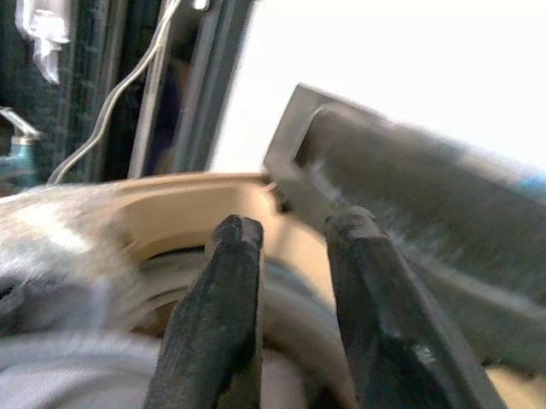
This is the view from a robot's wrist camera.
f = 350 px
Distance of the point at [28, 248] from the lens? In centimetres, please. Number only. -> 24.3
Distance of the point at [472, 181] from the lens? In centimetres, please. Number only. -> 31.7
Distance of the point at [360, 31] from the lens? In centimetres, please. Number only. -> 53.8
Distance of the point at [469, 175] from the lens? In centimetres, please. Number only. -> 32.0
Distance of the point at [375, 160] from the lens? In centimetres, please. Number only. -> 38.7
